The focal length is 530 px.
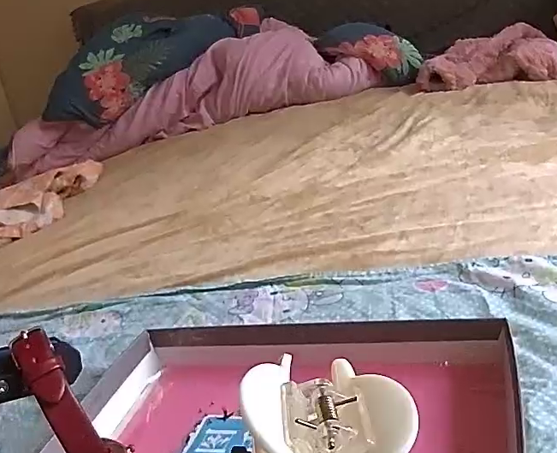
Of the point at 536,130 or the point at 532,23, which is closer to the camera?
the point at 536,130

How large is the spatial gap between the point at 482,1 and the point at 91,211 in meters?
1.569

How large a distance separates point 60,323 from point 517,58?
1310mm

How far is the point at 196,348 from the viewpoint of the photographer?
0.434 meters

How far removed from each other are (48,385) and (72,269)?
609 mm

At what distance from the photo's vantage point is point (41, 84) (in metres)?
2.702

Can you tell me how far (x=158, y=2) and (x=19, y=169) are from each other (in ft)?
3.796

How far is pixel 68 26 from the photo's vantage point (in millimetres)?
2504

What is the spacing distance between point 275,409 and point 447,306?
1.162ft

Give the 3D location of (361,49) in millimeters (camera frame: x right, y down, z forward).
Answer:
(239, -543, 1516)

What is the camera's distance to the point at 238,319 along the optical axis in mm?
493

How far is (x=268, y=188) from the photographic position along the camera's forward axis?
33.79 inches

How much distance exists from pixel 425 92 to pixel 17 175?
1170 mm

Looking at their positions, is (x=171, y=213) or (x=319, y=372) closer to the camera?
(x=319, y=372)

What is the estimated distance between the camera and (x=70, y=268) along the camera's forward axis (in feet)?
2.437

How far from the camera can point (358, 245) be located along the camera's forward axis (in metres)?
0.589

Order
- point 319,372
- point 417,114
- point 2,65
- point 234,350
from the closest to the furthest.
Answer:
point 319,372, point 234,350, point 417,114, point 2,65

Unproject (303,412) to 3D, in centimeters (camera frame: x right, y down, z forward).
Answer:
(0.5, 4.1, 11.1)

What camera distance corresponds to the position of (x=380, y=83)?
153.6 cm

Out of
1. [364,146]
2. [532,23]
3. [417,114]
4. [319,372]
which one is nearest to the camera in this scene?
[319,372]

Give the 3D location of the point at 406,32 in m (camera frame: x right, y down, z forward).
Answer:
(0.463, -0.750, 1.855)

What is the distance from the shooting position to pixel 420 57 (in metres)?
1.512

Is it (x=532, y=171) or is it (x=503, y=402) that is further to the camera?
(x=532, y=171)
